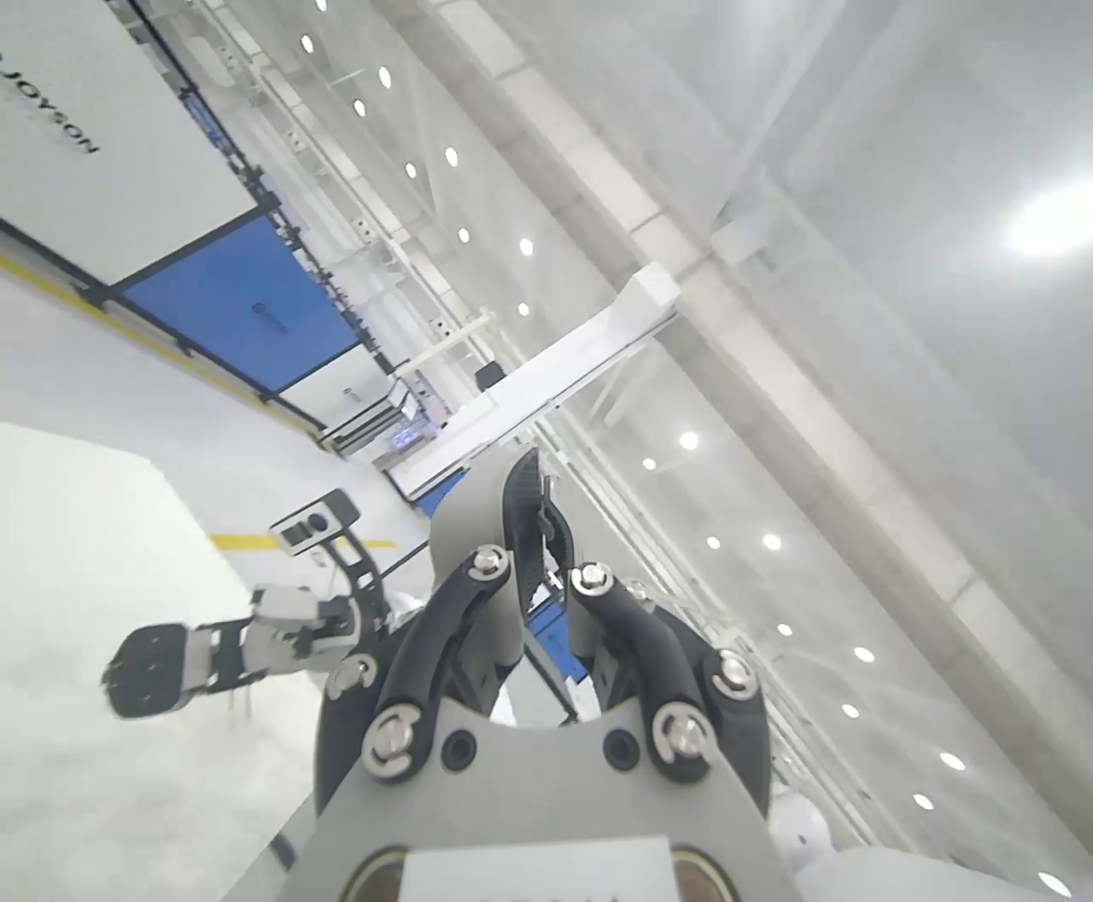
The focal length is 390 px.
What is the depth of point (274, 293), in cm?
230.2
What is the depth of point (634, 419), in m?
4.157
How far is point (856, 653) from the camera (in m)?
3.489
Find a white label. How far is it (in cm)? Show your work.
Position in the image: (604, 869)
Edge pixels: (404, 869), (672, 869)
Size in pixels = 672 - 404 = 268 px
Real size ≈ 3.6 cm
Distance from the camera = focal length * real size / size in pixels = 390 * 3.6 / 268 = 5.2 cm
